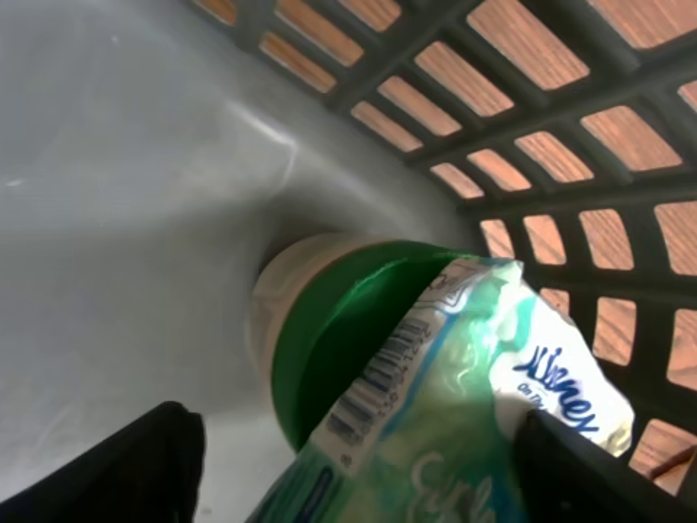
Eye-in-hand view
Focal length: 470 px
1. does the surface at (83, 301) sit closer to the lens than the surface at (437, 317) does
No
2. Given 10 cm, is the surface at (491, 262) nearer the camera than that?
Yes
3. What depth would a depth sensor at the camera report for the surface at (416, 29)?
Roughly 11 cm
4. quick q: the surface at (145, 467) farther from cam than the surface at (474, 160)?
No
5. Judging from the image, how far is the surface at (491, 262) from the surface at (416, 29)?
Roughly 6 cm
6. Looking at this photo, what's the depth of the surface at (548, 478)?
Roughly 8 cm
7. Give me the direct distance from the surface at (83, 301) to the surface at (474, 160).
Roughly 14 cm
